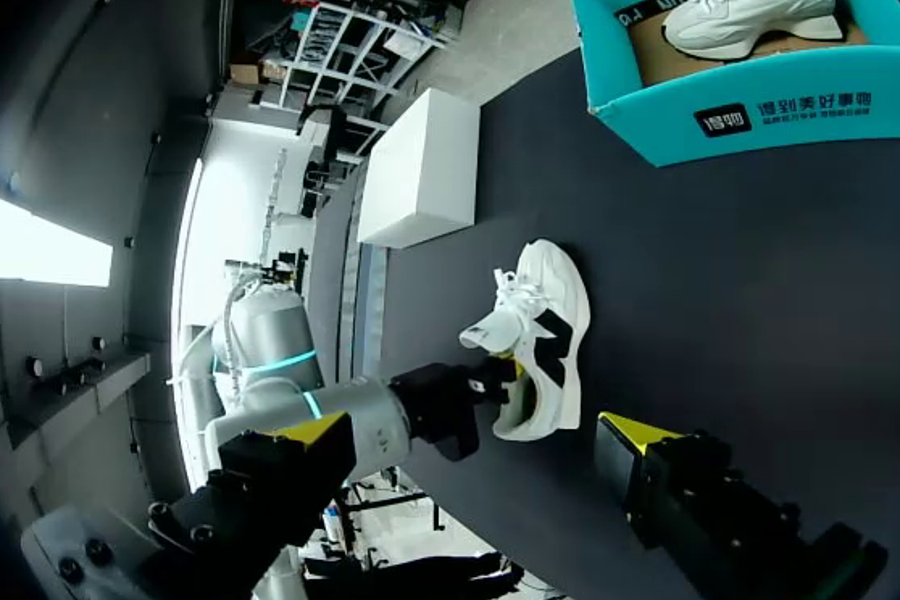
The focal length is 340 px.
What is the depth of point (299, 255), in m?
3.54
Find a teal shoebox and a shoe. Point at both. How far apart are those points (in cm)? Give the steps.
Teal shoebox: pixel (736, 108), depth: about 21.5 cm
Shoe: pixel (539, 318), depth: about 46.6 cm
Gap in the image plane: about 26.5 cm
Depth gap = 46.6 - 21.5 = 25.1 cm
Straight-line distance = sqrt(gap in the image plane^2 + depth gap^2) = sqrt(26.5^2 + 25.1^2) = 36.5 cm
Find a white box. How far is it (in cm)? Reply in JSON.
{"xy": [421, 179], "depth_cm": 62.7}
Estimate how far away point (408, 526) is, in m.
2.61
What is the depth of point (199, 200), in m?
3.43
